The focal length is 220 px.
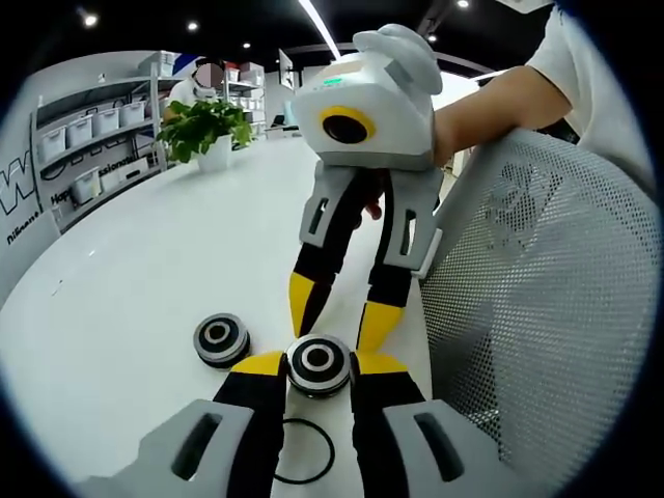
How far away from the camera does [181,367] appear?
0.124 metres

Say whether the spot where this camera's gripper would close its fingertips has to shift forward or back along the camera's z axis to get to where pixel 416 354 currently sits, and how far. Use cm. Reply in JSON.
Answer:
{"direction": "forward", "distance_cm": 2.6}

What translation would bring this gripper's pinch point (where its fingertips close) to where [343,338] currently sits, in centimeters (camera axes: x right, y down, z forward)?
(0.9, 0.6, 4.1)

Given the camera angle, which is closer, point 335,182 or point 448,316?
point 335,182

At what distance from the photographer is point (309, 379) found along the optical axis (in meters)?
0.113

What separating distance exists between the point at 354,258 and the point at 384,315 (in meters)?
0.124

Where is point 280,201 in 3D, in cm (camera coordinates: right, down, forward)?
(-8.5, -9.3, 38.6)

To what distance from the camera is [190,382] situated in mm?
115

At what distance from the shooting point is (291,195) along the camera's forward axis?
0.414 metres

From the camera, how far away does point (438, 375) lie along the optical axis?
14.8cm

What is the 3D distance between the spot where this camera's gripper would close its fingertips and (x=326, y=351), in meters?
0.012

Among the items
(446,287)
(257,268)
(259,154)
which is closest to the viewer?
(446,287)

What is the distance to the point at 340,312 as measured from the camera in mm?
178

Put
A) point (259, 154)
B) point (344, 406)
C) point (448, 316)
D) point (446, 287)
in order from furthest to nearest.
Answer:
1. point (259, 154)
2. point (446, 287)
3. point (448, 316)
4. point (344, 406)

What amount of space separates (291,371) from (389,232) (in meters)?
0.103

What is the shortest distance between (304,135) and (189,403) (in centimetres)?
19.0

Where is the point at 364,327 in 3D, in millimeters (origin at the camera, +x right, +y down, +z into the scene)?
(22, 44, 124)

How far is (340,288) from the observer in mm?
202

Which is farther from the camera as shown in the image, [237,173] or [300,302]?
[237,173]

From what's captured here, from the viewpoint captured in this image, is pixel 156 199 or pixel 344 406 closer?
pixel 344 406

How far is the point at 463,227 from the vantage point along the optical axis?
0.658 ft

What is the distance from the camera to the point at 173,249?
0.260m

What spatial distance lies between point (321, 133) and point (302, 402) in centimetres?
15.8

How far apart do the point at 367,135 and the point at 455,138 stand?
0.129m

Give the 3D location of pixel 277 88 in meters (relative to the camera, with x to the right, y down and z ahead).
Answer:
(-1.278, -4.212, 4.374)

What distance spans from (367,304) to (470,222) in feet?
0.508

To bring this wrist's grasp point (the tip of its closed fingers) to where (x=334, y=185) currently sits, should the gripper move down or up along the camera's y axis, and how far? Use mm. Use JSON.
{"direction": "up", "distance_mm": 106}
